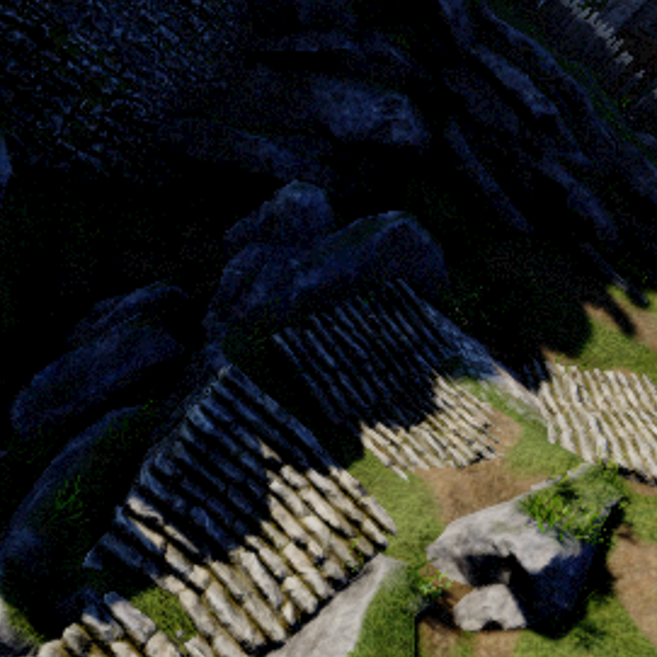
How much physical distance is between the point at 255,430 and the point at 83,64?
36.5 ft

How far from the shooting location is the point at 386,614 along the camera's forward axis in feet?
37.1

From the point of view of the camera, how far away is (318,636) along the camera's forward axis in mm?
11045

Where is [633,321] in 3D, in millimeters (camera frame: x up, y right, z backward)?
(220, 8491, -20863)

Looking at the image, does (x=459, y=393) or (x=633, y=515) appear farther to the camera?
(x=459, y=393)

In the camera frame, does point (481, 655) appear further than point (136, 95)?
No

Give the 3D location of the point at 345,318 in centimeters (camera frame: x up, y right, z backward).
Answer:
(23, 42, -1636)

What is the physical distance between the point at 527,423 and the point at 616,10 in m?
20.0

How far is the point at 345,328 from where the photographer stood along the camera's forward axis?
53.6 feet

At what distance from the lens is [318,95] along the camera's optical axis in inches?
799

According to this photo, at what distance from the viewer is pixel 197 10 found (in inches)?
778

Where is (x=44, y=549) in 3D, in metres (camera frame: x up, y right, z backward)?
(-3.05, -3.89, -11.23)

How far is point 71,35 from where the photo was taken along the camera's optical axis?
61.5ft

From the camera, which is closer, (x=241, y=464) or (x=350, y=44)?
(x=241, y=464)

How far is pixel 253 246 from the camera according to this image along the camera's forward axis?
686 inches

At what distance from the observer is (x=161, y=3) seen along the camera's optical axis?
1928cm

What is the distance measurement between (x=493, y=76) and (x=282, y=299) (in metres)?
9.11

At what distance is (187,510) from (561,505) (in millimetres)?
5836

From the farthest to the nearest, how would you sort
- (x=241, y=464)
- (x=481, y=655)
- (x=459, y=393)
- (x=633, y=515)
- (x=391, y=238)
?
1. (x=391, y=238)
2. (x=459, y=393)
3. (x=633, y=515)
4. (x=241, y=464)
5. (x=481, y=655)

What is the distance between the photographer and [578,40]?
23657 mm

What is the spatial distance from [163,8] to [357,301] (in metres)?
9.15

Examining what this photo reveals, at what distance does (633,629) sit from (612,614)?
0.38 meters

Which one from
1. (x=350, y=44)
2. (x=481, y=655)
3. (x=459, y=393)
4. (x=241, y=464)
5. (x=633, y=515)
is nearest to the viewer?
(x=481, y=655)
